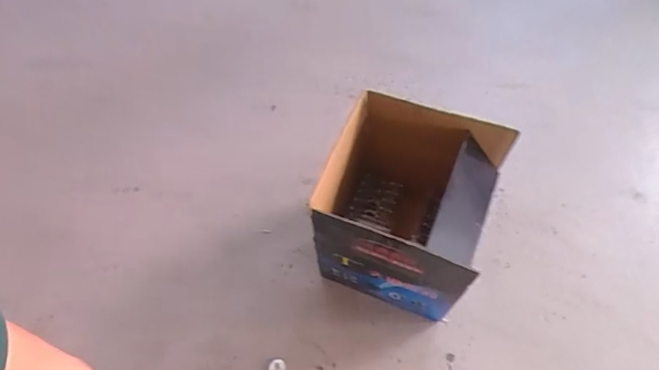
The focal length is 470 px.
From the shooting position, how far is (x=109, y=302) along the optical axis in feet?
4.981

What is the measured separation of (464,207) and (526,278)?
0.442 meters

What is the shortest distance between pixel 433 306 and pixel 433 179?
34.6 centimetres

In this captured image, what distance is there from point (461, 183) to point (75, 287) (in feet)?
4.253

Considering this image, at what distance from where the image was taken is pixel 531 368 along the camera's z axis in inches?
51.36

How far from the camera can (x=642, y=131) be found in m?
1.693

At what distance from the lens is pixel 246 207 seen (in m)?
1.495

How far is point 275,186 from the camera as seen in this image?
160.3cm

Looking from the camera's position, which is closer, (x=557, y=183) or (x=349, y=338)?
(x=349, y=338)

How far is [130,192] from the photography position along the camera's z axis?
1576mm

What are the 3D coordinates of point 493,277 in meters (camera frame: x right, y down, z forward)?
(0.490, 0.277, 1.418)

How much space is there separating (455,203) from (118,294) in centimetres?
109.3

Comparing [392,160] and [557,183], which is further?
[557,183]

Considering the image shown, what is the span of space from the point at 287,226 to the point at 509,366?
2.567 ft

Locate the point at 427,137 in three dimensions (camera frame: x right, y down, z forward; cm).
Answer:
(24.4, -11.7, 117.8)

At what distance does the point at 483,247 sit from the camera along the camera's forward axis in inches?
56.65

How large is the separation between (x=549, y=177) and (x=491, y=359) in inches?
25.28

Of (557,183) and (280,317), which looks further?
(557,183)

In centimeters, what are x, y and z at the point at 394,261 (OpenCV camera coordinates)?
(14.6, 17.3, 106.9)

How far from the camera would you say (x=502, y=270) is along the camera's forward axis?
1.430 m

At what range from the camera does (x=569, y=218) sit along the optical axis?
1.510 meters
